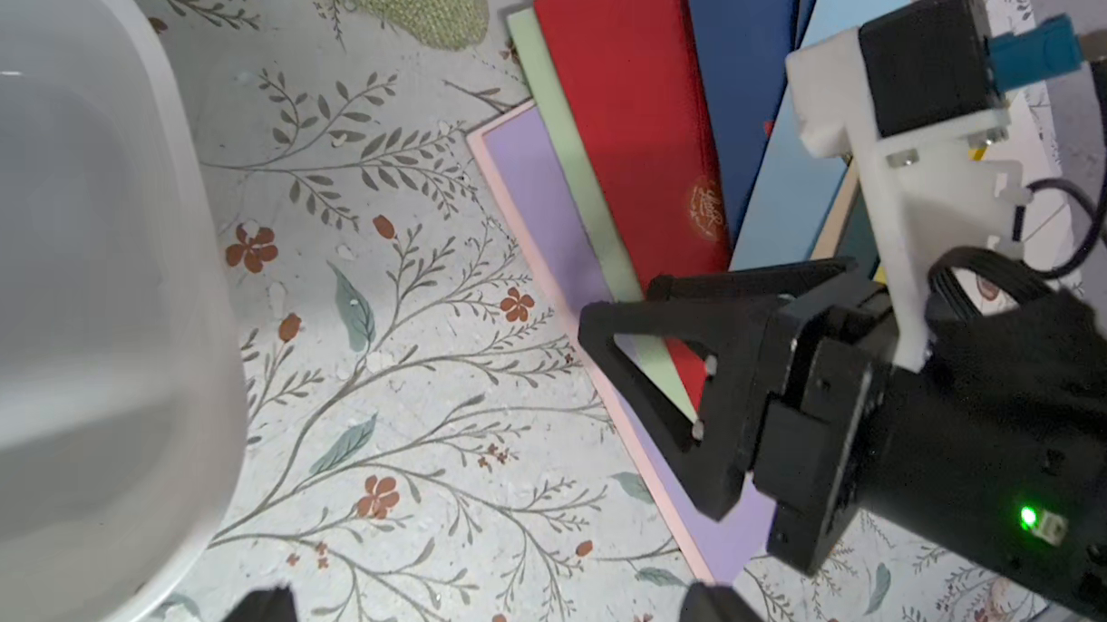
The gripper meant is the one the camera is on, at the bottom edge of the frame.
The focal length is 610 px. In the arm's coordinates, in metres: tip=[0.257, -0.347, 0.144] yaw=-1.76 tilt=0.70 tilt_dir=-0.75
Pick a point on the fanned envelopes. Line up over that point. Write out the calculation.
Fanned envelopes: pixel (629, 113)
Where the gripper would land: (353, 466)
Error right in the picture ≈ 0.119 m
Error up in the picture ≈ 0.138 m
Picture right, in the arm's axes = (cos(yaw), sin(yaw)) = (cos(-1.76), sin(-1.76)) = (-0.188, -0.982)
Picture up, in the arm's axes = (-sin(yaw), cos(yaw)) = (0.982, -0.188)
Move = error right * picture right + error up * picture up = 0.119 * (-0.188, -0.982) + 0.138 * (0.982, -0.188) = (0.113, -0.143) m
Target = tip + move = (0.257, -0.347) + (0.113, -0.143) = (0.370, -0.490) m
Distance to move = sqrt(0.113^2 + (-0.143)^2) = 0.182 m
Lined up before the move (within 0.02 m)? 0.182 >= 0.02, so no
